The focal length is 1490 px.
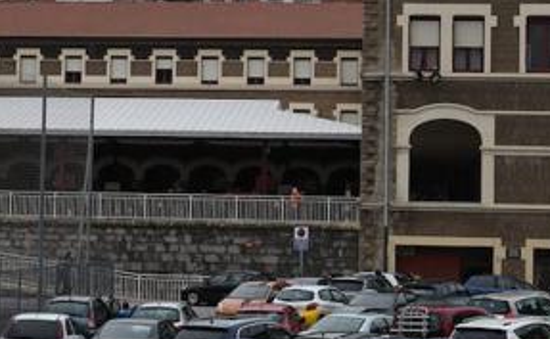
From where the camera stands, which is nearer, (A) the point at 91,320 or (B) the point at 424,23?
(A) the point at 91,320

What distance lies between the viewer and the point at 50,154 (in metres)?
51.9

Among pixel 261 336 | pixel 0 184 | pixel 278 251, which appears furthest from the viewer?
pixel 278 251

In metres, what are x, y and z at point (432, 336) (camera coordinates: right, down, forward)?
(3.17, 3.36, 30.49)

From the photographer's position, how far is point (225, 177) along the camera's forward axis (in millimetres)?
74855

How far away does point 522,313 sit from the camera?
116 ft

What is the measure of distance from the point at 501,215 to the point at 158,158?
86.0 ft

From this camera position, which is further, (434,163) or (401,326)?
(434,163)

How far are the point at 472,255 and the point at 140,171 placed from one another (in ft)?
86.3

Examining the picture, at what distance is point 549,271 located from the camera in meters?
52.2

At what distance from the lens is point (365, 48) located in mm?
52724

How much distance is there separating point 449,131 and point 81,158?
15.1 m

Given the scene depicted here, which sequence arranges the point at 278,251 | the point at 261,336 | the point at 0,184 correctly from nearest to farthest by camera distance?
the point at 261,336
the point at 0,184
the point at 278,251

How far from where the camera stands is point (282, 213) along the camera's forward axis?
191 feet

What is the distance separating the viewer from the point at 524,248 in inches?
2044

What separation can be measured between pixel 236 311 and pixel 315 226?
20.2 metres

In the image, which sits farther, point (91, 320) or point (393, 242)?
point (393, 242)

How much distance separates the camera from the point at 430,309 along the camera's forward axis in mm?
31823

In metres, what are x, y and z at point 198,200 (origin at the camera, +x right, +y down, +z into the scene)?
(-3.02, 1.21, 58.57)

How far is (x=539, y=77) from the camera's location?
52.0m

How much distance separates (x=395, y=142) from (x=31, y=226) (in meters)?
14.3

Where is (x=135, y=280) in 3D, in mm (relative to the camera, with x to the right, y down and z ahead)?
(-5050, 4011, 53725)

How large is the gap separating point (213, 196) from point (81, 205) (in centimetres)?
951
